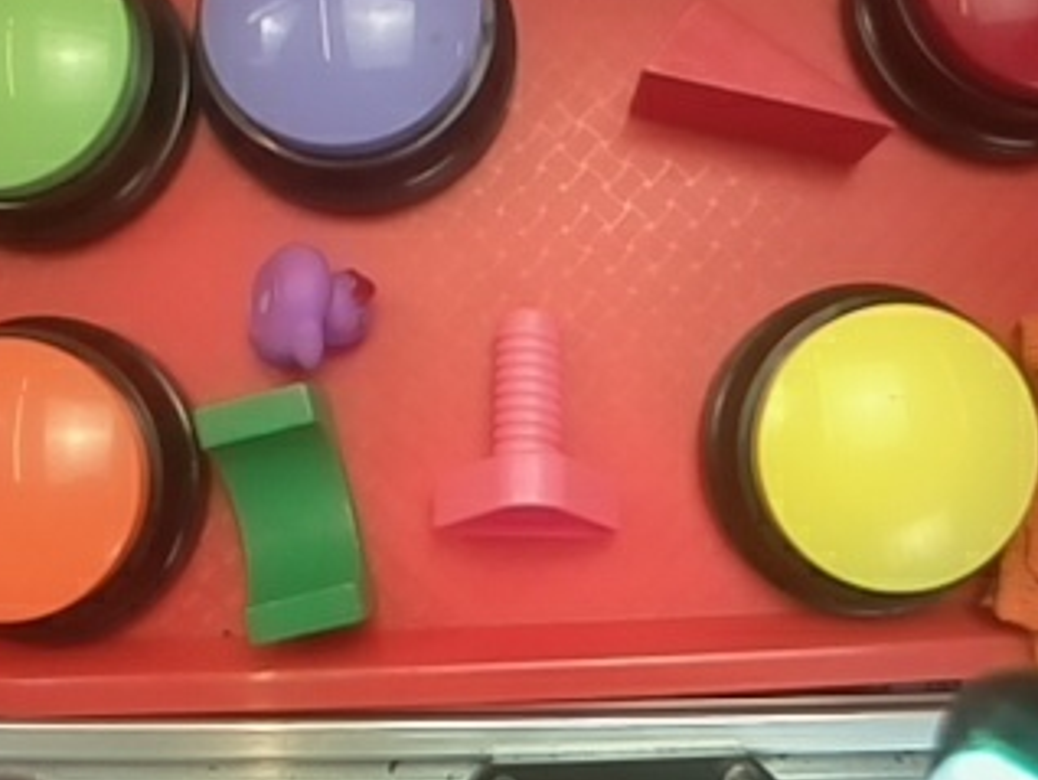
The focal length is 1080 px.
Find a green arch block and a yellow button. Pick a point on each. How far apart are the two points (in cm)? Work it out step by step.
Green arch block: pixel (298, 510), depth: about 27.7 cm
Yellow button: pixel (882, 448), depth: about 26.0 cm
Difference in the image plane: about 14.6 cm
Depth difference = 27.7 - 26.0 = 1.7 cm
Straight-line distance = sqrt(difference in the image plane^2 + depth difference^2) = sqrt(14.6^2 + 1.7^2) = 14.7 cm
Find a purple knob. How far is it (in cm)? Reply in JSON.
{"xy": [301, 308], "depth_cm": 27.3}
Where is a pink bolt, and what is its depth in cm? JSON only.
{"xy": [523, 435], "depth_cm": 27.6}
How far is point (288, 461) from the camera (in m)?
0.28
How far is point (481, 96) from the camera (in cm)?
28.1
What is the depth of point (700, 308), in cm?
29.7
